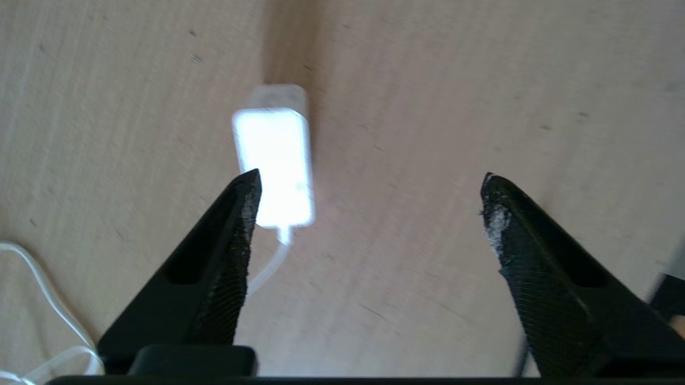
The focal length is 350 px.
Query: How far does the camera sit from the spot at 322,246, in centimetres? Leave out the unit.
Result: 21.4
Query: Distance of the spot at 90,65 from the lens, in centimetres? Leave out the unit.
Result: 17.9
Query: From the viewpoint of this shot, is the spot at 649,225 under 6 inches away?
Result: No.
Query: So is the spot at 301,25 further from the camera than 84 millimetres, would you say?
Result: Yes.
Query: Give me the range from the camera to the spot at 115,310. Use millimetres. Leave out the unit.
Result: 211
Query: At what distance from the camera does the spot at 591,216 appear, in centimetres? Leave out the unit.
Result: 21.6
